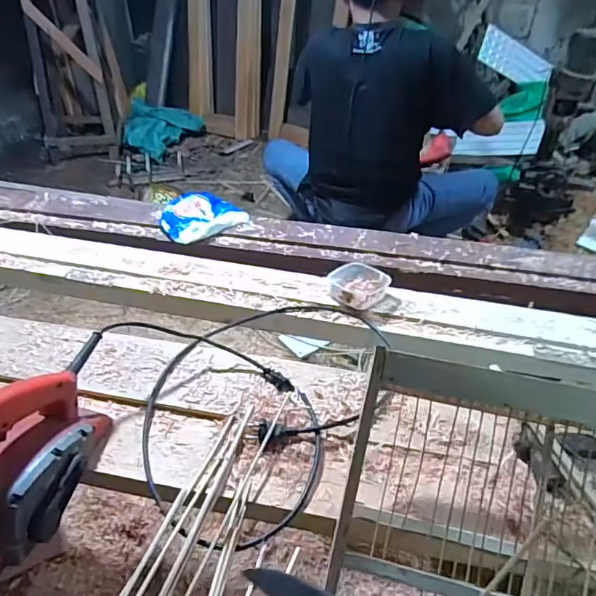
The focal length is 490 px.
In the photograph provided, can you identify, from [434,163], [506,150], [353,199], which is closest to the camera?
[353,199]

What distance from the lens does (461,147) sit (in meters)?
2.44

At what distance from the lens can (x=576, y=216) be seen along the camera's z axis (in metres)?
2.32

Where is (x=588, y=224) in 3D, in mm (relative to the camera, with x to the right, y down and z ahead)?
(1295, -322, 2273)

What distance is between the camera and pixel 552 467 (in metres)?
0.61

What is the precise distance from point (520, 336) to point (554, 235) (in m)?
1.59

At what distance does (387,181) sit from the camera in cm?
159.2

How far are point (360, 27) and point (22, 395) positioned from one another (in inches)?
50.96

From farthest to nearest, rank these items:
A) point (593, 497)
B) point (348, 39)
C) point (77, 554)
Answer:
point (348, 39)
point (77, 554)
point (593, 497)

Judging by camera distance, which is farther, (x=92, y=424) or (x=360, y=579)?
(x=360, y=579)

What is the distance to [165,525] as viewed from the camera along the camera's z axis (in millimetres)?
552

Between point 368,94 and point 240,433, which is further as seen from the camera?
point 368,94

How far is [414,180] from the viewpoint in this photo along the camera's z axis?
161.1cm

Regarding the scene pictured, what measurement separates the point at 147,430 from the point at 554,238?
6.824 ft

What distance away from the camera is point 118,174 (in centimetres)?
269.6

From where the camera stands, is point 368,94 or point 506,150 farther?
point 506,150

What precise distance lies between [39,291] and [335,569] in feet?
5.87

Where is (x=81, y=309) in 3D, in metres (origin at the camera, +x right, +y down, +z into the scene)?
(-0.755, 0.044, 1.699)

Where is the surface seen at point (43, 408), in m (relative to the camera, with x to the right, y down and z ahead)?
(-0.303, 0.131, 0.573)

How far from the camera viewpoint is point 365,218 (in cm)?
166.7

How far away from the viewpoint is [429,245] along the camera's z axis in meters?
1.04

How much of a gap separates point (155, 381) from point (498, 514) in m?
0.49

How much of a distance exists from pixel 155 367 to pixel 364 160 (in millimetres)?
1050
